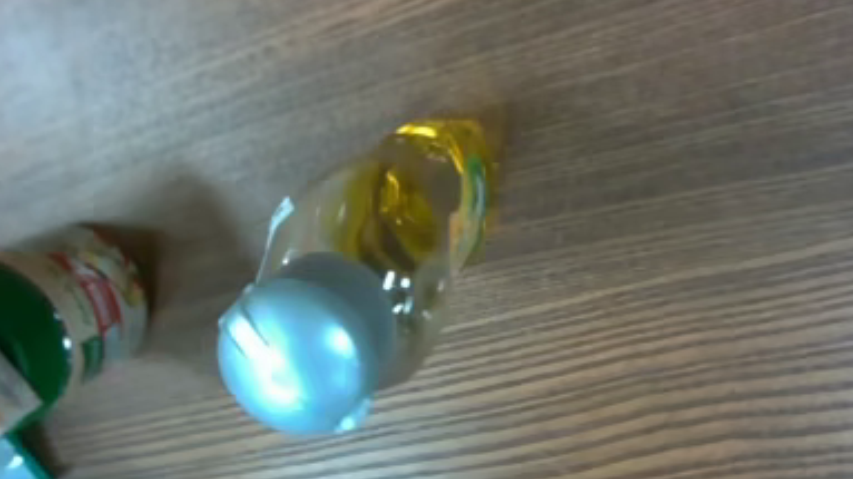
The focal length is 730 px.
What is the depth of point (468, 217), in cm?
21.0
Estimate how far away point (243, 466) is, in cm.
34.7
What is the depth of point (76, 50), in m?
0.300
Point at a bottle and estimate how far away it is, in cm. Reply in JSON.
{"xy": [330, 326], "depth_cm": 12.8}
